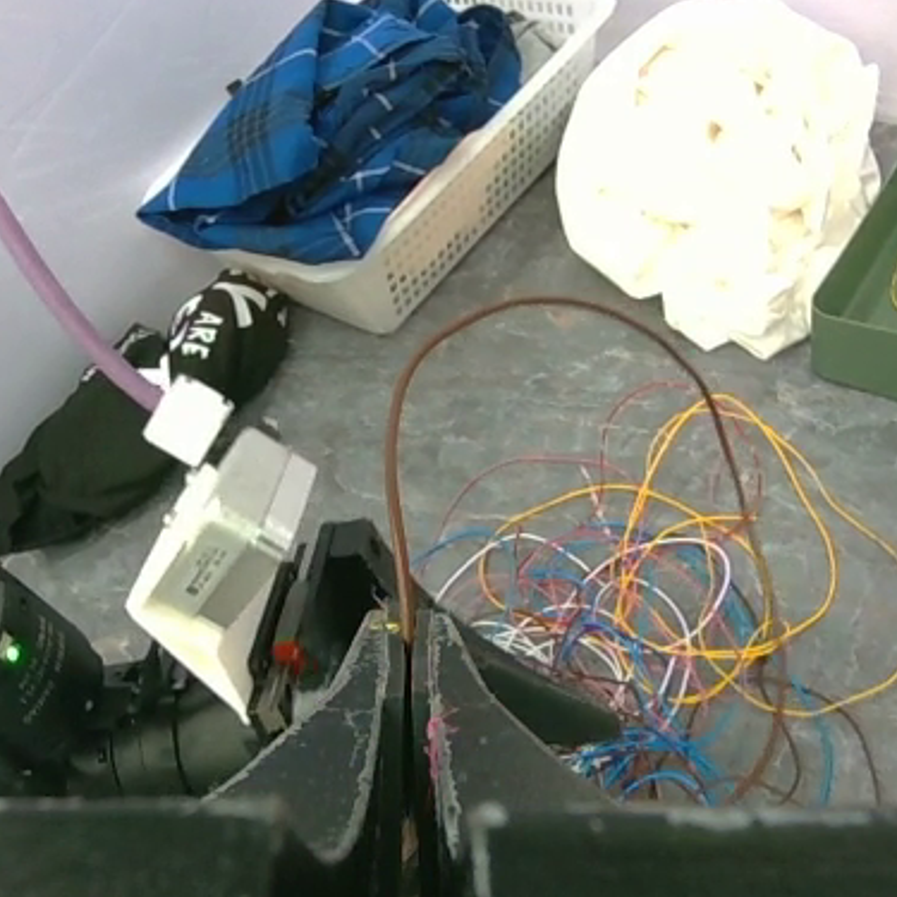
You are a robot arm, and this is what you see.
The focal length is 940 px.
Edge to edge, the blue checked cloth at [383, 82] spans 0.125 metres.
